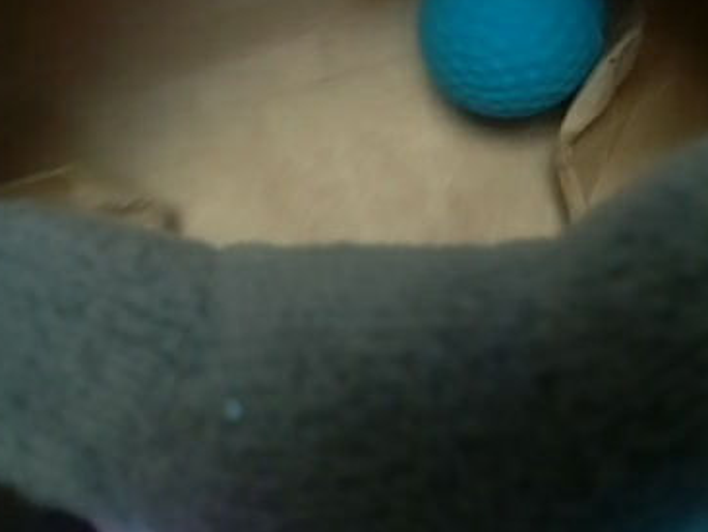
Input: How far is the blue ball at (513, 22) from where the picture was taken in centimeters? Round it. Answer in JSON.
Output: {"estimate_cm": 13}
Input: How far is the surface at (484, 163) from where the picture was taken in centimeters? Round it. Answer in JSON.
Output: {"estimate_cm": 16}
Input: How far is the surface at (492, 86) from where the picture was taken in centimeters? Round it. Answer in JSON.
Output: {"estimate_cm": 14}
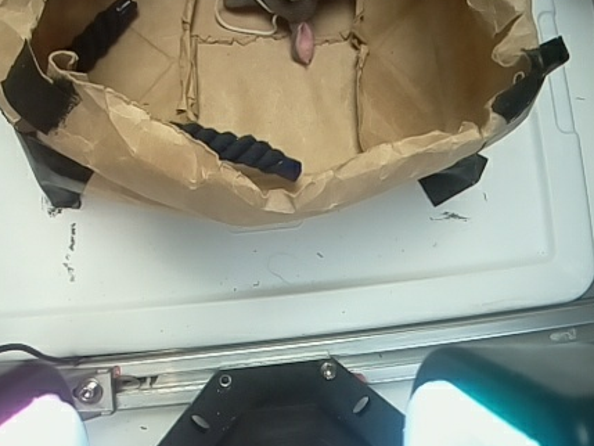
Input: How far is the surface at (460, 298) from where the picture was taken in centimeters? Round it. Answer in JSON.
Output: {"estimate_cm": 30}
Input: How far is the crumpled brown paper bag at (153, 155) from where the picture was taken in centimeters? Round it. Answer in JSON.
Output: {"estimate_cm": 16}
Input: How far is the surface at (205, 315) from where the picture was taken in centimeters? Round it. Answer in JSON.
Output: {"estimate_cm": 28}
